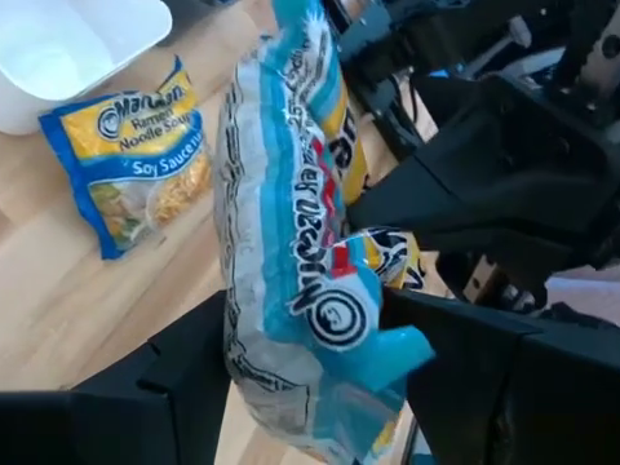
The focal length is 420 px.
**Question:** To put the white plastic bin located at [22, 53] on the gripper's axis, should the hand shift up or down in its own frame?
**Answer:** up

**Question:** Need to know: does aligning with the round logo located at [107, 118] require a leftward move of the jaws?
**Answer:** yes

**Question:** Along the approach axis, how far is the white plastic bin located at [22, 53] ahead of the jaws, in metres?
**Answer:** 0.236 m

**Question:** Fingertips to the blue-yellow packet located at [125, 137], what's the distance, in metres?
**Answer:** 0.240 m

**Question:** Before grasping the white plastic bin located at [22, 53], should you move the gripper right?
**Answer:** no

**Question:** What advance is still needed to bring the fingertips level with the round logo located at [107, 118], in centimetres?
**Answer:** 19.5 cm

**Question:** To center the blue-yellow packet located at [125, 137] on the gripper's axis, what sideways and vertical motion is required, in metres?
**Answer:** left: 0.114 m and up: 0.020 m

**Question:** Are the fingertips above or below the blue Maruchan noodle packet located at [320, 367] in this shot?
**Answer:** above

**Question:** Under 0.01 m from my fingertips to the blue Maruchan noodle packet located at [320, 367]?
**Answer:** no

